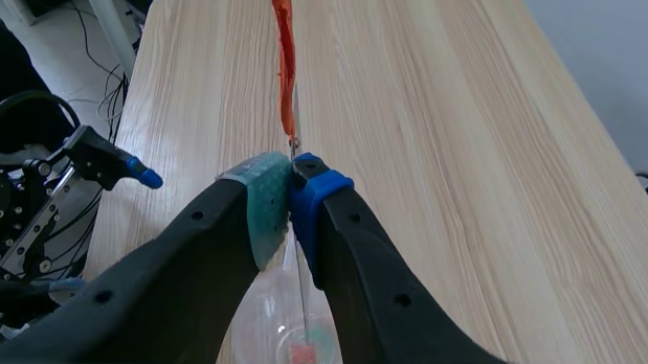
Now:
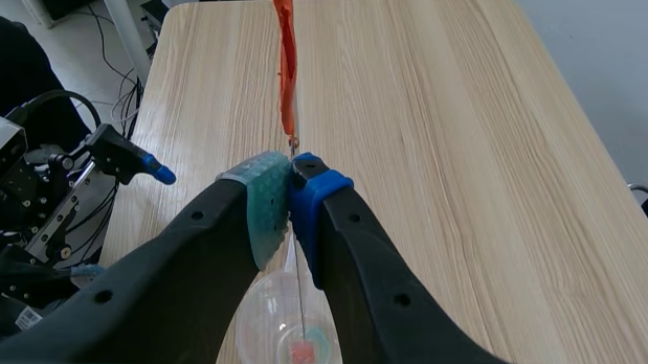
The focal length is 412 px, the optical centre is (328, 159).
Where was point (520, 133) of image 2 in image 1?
[521, 120]
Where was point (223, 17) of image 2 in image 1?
[210, 6]
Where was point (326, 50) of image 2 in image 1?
[318, 39]
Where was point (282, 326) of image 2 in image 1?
[281, 329]
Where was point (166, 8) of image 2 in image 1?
[151, 0]
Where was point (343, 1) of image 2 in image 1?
out of view
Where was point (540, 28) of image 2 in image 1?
[535, 14]
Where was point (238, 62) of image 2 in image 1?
[227, 53]
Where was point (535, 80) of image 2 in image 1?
[534, 65]
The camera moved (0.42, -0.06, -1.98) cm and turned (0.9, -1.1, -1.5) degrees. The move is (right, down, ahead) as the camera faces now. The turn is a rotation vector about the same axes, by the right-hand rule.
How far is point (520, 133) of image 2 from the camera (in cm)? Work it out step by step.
Match in image 1: (521, 120)
Lens distortion: small
With the camera's turn undone = (521, 120) rotated by (-0.9, 1.1, 1.5) degrees = (531, 131)
Shift in x = 531 - 520 = 11 px
Pixels from centre = 531 - 328 = 203 px
Depth = (focal length · move right - pixels from centre · move ahead) / shift = (412 · 0.42 - 203 · (-1.98)) / 11 = (173.04 - (-401.94)) / 11 = 574.98 / 11 = 52.3 cm
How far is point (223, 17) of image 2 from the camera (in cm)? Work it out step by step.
Match in image 1: (210, 6)
Lens distortion: small
With the camera's turn undone = (210, 6) rotated by (-0.9, 1.1, 1.5) degrees = (223, 11)
Shift in y = 11 - 17 = -6 px, too small to triangulate
Estimated depth ≈ 66.5 cm
